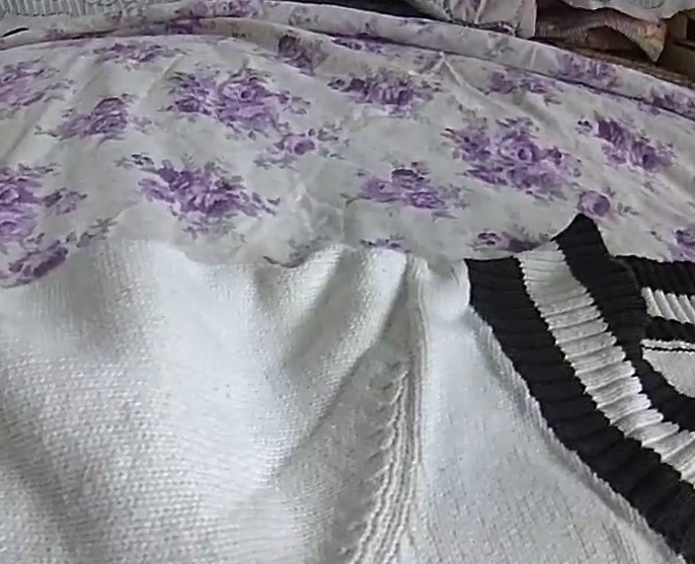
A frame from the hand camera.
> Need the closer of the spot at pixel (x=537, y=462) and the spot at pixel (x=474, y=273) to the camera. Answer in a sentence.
Comparing the spot at pixel (x=537, y=462) and the spot at pixel (x=474, y=273), the smaller distance from the camera belongs to the spot at pixel (x=537, y=462).
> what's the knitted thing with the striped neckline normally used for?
It's worn on the upper body to keep warm.
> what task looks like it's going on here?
Probably laying out or folding clothes
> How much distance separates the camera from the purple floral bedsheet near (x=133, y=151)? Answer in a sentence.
Along the camera's viewing axis, the purple floral bedsheet near (x=133, y=151) is 27.2 cm out.
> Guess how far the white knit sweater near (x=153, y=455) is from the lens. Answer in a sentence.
From the viewpoint of this photo, the white knit sweater near (x=153, y=455) is 12.6 cm away.
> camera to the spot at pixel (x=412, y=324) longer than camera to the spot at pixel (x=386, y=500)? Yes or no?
Yes.
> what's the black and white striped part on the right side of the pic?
It's the ribbed V-neck collar of a white sweater.
